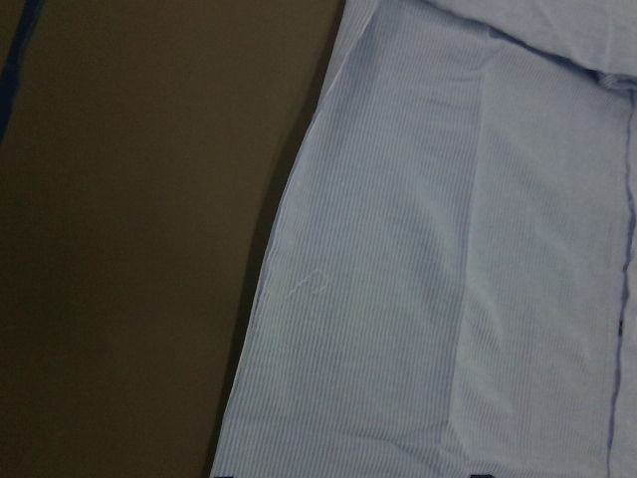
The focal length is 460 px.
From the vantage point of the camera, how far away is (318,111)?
275mm

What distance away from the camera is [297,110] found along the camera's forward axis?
274mm

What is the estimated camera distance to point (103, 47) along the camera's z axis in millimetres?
249

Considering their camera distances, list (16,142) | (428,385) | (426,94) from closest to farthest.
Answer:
(16,142), (428,385), (426,94)

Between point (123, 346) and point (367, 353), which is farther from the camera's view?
point (367, 353)

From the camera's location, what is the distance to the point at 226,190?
257 millimetres

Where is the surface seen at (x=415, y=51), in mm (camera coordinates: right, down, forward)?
(63, -125, 303)

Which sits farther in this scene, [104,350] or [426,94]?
[426,94]

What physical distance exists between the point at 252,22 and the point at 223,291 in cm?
15.8

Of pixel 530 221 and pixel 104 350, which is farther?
pixel 530 221

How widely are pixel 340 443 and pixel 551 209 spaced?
20.9cm

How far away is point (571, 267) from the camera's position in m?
0.318

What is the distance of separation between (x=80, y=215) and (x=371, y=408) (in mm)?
190

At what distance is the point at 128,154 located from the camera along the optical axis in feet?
0.810

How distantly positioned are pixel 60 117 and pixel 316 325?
17.5 cm

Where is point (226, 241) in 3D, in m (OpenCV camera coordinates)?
(-0.051, 0.000, 0.255)

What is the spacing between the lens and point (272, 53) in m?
0.274

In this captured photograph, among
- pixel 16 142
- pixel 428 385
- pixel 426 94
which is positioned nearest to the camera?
pixel 16 142

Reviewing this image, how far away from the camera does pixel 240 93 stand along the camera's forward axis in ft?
0.874

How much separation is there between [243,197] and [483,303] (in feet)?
0.540

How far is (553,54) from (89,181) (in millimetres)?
317

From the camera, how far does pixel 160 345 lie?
241 millimetres

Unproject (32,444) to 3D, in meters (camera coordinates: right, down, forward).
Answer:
(-0.138, 0.098, 0.221)
